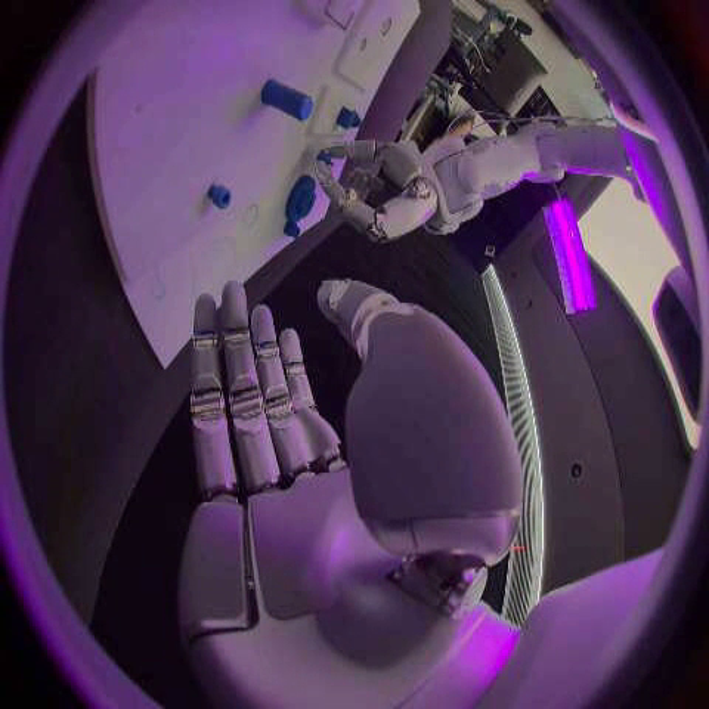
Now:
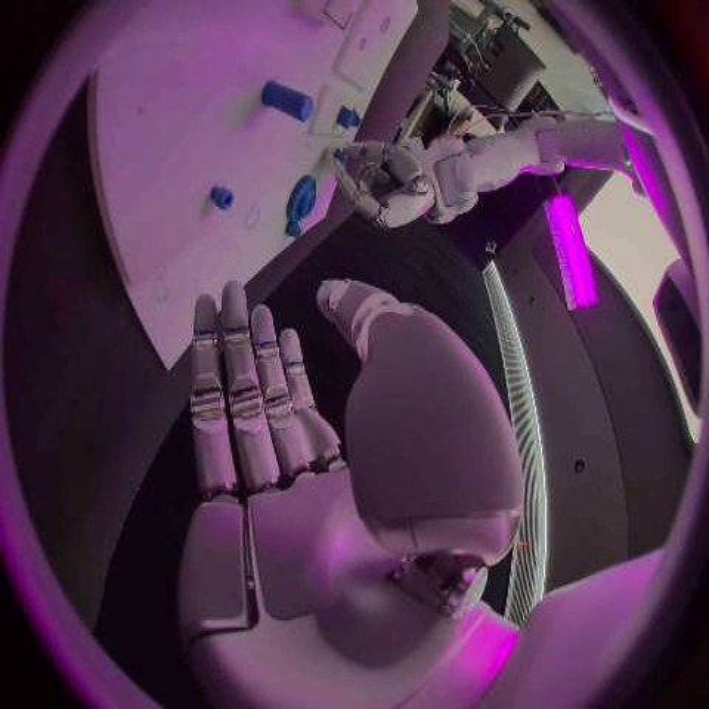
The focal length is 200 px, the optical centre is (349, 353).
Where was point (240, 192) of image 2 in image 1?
[238, 191]
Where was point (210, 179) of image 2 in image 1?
[208, 178]
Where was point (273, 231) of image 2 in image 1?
[272, 230]
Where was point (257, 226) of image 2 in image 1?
[256, 226]
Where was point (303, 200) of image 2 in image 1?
[302, 200]
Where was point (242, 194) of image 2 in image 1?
[241, 193]
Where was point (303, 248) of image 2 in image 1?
[302, 248]
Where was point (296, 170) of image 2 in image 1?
[294, 170]
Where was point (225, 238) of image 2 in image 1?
[223, 237]
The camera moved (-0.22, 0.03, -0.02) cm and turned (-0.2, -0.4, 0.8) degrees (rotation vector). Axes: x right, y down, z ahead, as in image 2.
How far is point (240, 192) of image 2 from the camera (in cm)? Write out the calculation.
Match in image 1: (238, 191)
Lens distortion: too large to triangulate
Depth by eye ~ 14.5 cm
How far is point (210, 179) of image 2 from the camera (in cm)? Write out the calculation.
Match in image 1: (208, 178)
Lens distortion: too large to triangulate
Depth by eye ~ 10.6 cm
